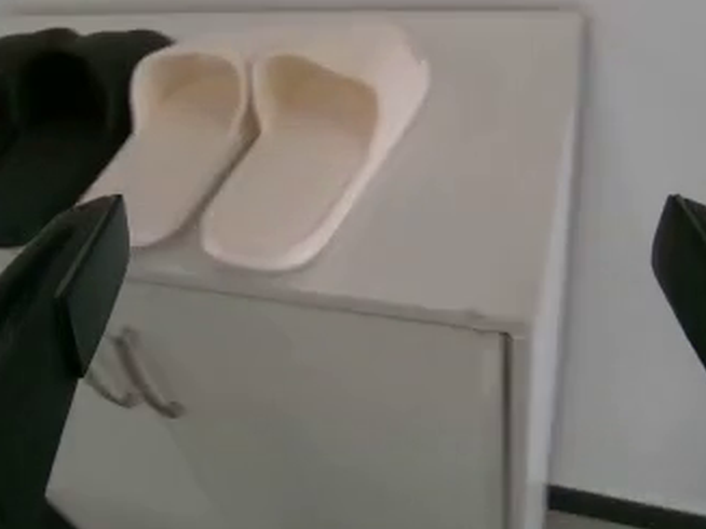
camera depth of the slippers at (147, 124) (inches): 21.1
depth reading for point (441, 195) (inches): 16.9
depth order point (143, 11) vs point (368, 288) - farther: point (143, 11)
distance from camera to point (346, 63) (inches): 18.6
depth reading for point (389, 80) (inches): 18.5
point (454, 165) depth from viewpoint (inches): 17.5
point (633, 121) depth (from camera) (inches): 23.9
